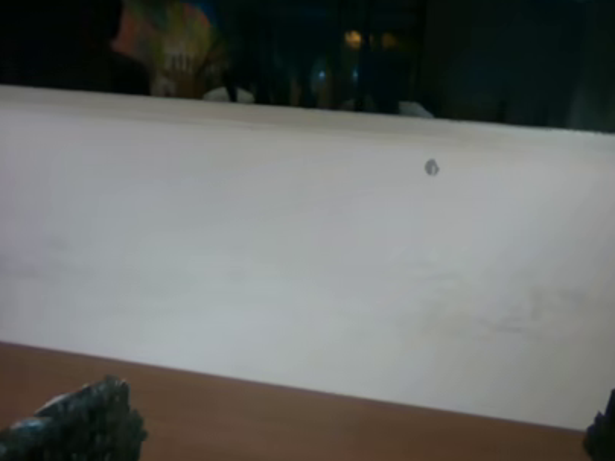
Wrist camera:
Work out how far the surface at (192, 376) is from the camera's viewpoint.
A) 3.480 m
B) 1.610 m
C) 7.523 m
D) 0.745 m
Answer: D)
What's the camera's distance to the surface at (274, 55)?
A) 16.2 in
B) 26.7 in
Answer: B)
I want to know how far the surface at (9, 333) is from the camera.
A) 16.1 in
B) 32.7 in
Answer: B)
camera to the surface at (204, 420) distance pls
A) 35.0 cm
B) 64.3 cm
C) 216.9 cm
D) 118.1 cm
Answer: B)
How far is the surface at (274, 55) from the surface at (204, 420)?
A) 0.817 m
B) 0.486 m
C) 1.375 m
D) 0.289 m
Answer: B)
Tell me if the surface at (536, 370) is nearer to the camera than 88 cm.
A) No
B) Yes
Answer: B)
